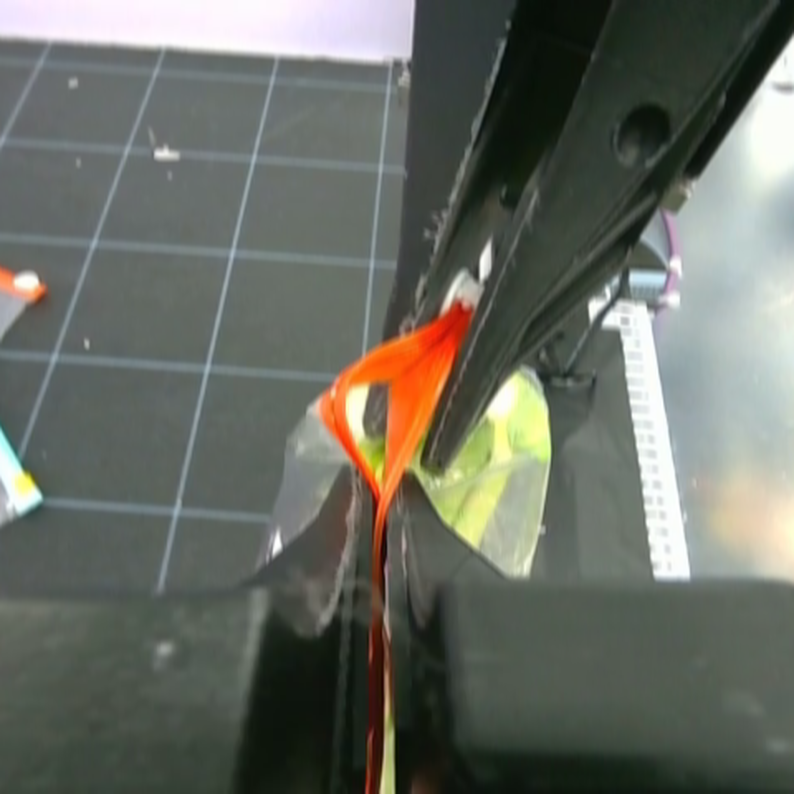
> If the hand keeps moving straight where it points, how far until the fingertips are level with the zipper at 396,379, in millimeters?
Roughly 9 millimetres.
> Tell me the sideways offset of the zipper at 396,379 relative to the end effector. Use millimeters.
Roughly 4 millimetres right for the zipper at 396,379.
